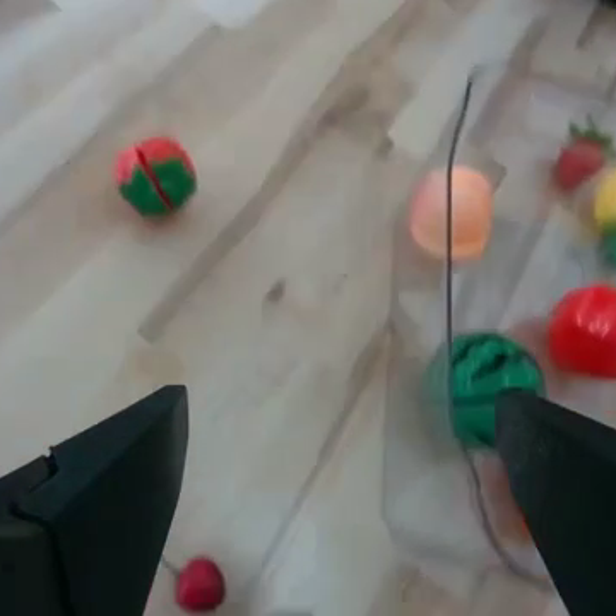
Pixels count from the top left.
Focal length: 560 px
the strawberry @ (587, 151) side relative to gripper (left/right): right
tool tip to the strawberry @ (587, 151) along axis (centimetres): 32.8
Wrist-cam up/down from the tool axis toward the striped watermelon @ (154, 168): up
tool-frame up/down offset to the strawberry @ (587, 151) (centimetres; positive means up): 2.9
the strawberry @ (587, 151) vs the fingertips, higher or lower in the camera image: higher
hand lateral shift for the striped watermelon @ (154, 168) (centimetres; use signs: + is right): -8.3
